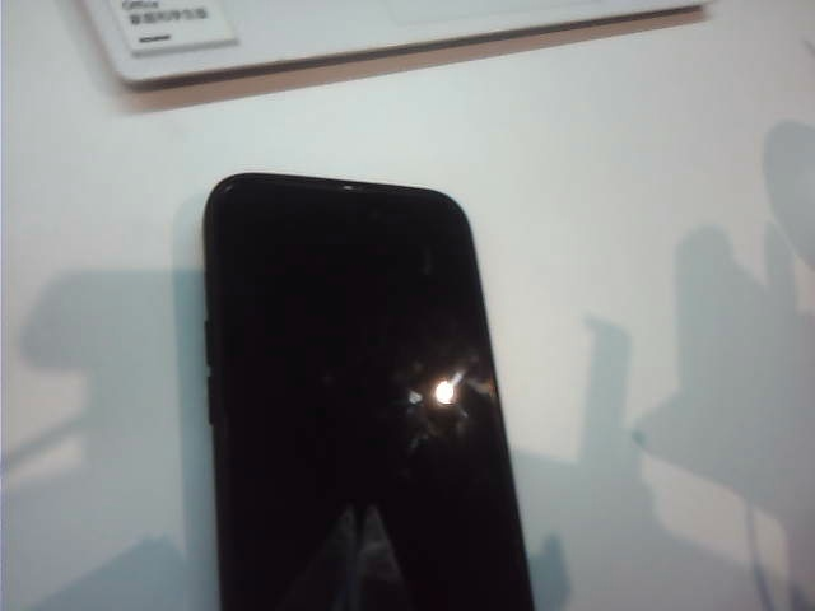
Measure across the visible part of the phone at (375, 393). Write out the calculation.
Real size: about 8.1 cm
Opposite edges: (211, 403), (495, 386)
Size in the image = sqrt((495 - 211)^2 + (403 - 386)^2) = 285 px
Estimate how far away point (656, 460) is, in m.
0.208
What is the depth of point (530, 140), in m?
0.224
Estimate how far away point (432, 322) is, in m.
0.170
